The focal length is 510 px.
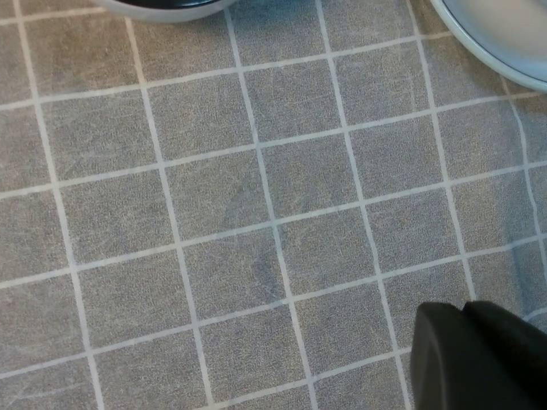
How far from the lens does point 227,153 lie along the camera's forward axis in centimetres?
25.2

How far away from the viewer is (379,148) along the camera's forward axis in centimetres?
27.1

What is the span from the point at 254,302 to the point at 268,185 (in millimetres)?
58

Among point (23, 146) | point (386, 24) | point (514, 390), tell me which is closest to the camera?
point (514, 390)

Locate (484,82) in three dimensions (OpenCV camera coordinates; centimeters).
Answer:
(11.4, -6.7, 28.6)

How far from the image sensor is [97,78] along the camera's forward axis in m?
0.242

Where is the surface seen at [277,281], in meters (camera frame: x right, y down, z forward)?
(0.002, 0.038, 0.255)

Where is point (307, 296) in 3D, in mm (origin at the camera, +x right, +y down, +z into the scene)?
(17, 46, 256)

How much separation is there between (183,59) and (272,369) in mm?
158

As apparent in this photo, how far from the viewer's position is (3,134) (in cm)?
23.1

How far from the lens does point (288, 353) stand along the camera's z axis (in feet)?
0.830

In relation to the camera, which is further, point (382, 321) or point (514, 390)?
point (382, 321)

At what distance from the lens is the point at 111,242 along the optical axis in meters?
0.238

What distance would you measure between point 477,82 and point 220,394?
21.2cm

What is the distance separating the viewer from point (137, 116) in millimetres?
245

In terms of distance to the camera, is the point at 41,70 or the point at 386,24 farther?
the point at 386,24

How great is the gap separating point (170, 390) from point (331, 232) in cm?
10.9

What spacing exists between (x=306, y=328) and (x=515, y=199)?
0.135 m

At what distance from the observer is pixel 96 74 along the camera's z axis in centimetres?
24.2

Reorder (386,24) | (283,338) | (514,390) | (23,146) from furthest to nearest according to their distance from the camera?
(386,24)
(283,338)
(23,146)
(514,390)

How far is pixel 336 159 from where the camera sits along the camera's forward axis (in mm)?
265

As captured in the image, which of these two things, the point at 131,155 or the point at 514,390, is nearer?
the point at 514,390

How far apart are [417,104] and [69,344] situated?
21.0 cm
